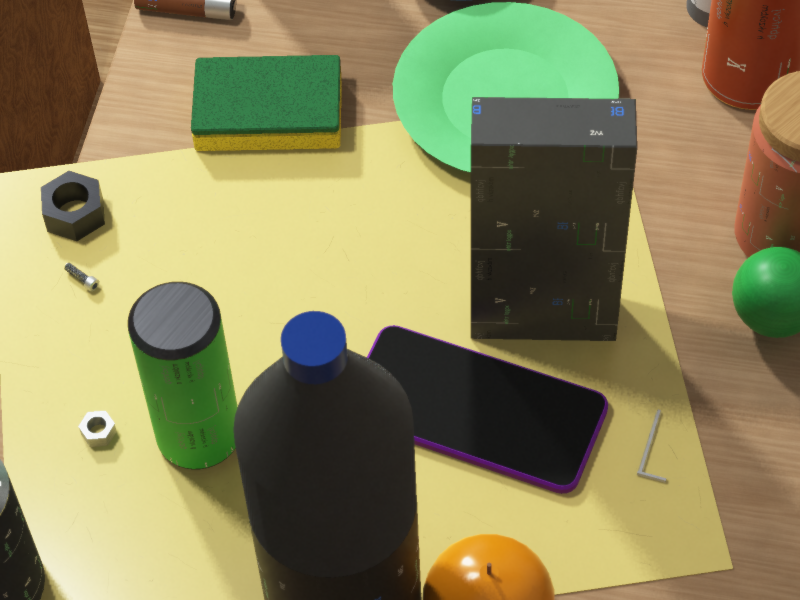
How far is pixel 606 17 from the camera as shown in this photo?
4.748 feet

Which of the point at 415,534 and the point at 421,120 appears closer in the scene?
the point at 415,534

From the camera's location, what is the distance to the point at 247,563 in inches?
47.81

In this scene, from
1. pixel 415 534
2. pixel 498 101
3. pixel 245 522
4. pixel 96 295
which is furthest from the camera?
pixel 96 295

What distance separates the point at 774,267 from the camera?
1.256m

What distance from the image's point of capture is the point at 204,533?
1226 mm

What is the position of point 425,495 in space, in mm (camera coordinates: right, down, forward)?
(15, 118, 1237)

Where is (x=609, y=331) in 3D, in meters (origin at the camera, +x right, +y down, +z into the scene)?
(0.132, 0.020, 1.284)

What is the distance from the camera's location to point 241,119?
137.2 cm

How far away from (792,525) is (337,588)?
31.8cm

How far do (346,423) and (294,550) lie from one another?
0.097 meters

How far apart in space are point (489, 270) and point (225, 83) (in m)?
0.267

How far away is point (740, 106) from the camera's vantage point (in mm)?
1391

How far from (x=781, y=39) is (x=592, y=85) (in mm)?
136

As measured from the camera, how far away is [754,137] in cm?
124.4

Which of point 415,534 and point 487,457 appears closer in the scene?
point 415,534

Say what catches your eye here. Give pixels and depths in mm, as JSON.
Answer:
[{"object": "hex key", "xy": [647, 450], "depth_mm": 1246}, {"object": "nut", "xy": [94, 421], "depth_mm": 1266}]

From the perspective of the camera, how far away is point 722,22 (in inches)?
52.78
